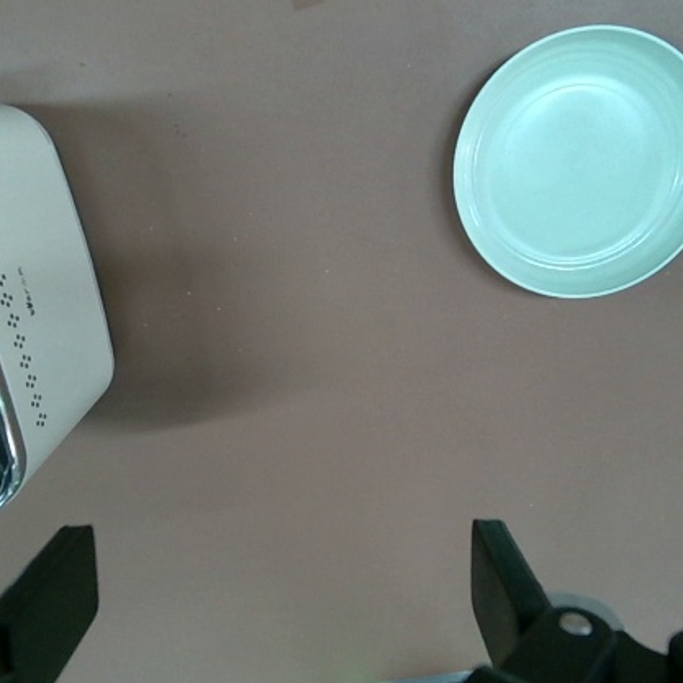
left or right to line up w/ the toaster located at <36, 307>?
Left
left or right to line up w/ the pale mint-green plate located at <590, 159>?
Right
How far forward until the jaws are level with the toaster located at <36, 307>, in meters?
0.244m
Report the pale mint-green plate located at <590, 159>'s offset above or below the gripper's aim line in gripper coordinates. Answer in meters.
Up by 0.139m
